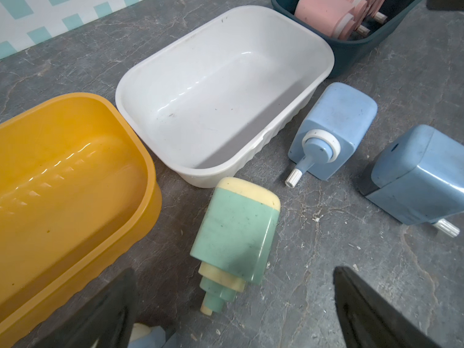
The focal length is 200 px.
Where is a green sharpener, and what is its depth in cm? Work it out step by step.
Location: (238, 231)
Opposite edges: (195, 237), (266, 261)
Apparent size = sqrt((266 - 195)^2 + (261 - 237)^2) = 75 px
True size: about 5.1 cm
Distance = focal length * true size / apparent size = 200 * 5.1 / 75 = 13.6 cm
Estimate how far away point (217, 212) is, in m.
0.15
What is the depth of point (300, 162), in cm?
22.3
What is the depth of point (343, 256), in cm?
21.1
